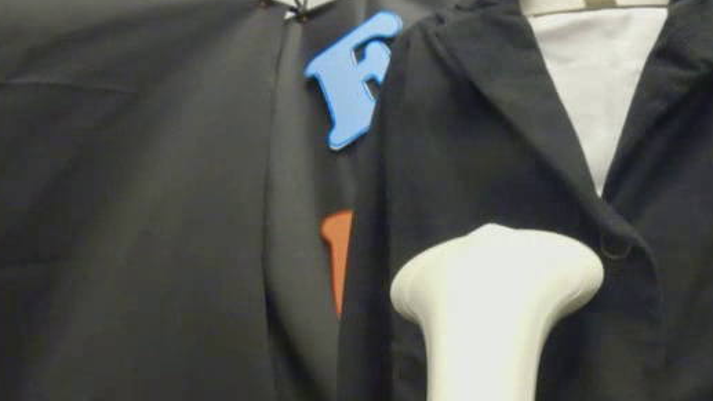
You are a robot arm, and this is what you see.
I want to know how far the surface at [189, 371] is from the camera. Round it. 0.73 meters.
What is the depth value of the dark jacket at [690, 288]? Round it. 0.19 meters.
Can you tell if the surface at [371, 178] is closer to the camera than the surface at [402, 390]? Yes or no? No.
